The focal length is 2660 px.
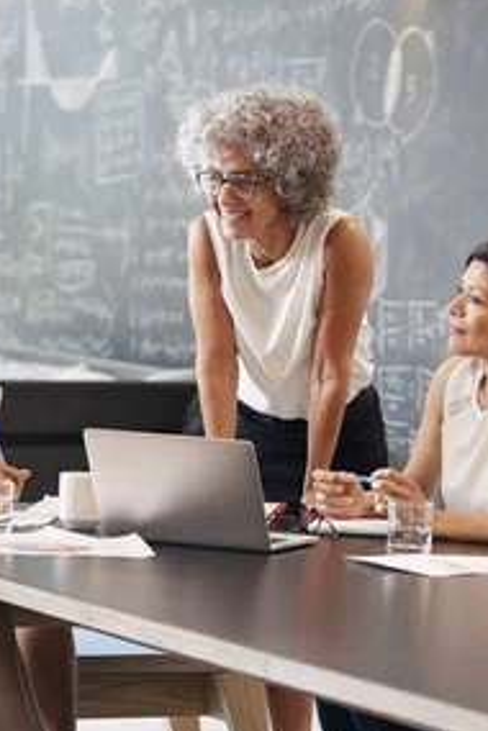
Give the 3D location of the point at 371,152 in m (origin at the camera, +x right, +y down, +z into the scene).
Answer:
(0.41, -0.68, 8.54)

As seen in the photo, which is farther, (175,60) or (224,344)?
(175,60)

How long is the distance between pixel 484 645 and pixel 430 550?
999 mm

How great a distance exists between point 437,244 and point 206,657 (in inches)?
197

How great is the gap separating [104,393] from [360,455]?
3.44 m

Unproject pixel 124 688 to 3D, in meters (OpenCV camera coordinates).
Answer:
(-0.22, 0.59, 4.83)

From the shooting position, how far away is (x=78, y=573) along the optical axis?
155 inches

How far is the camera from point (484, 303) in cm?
456

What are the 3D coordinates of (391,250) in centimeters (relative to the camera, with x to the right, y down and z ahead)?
(47, -37, 846)

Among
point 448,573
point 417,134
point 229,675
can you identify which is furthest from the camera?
point 417,134

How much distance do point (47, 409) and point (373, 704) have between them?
19.2 ft

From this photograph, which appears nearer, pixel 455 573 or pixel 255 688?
pixel 455 573

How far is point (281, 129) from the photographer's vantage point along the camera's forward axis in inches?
205

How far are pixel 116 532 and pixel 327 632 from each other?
106cm

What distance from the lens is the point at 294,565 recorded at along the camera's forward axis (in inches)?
163

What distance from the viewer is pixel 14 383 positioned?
28.7 feet

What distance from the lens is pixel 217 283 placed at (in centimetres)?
543

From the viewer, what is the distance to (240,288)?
5416mm

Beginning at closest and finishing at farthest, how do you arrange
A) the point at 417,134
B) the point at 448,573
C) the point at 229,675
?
1. the point at 448,573
2. the point at 229,675
3. the point at 417,134

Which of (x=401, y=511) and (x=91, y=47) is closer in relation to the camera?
(x=401, y=511)

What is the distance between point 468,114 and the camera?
8.13m

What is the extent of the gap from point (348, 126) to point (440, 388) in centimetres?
397

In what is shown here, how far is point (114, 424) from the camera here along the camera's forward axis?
8.91m
